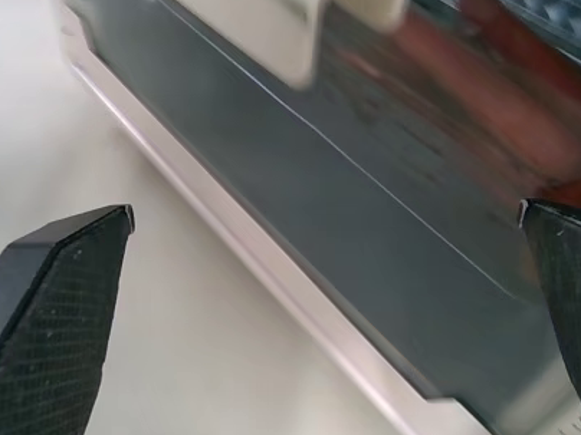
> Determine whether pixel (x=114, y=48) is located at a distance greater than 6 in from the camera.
yep
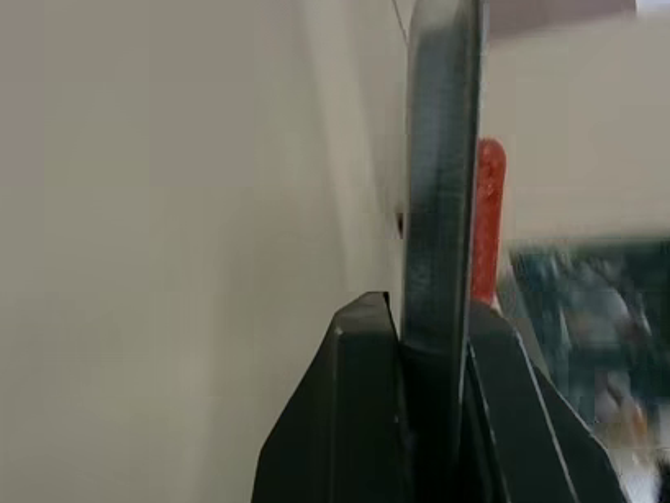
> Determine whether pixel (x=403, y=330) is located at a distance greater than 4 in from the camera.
nope
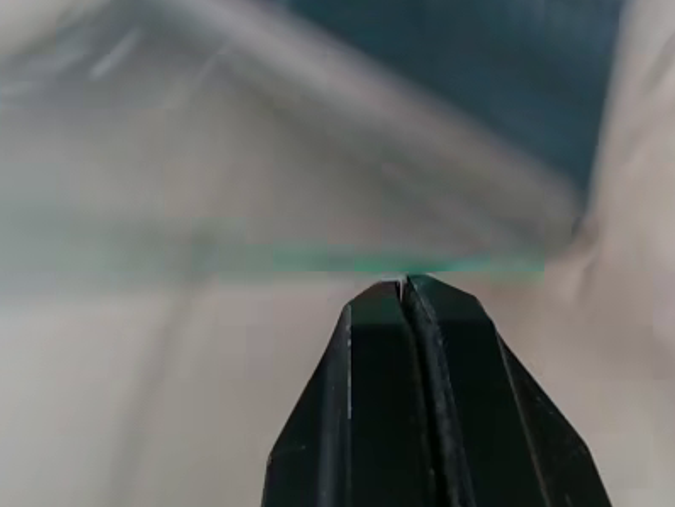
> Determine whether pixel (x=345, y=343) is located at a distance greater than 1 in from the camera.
yep
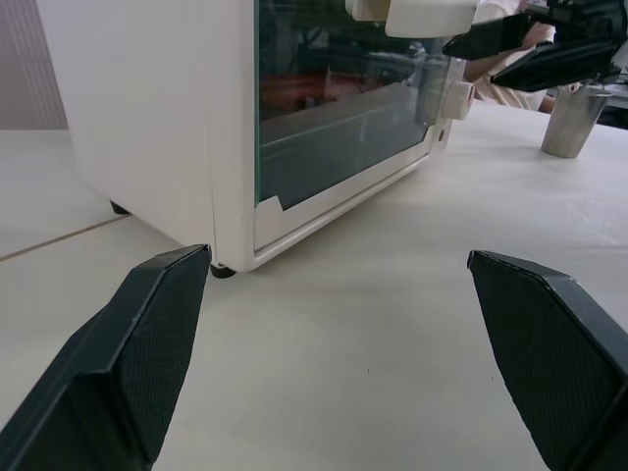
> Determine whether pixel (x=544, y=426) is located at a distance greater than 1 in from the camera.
yep
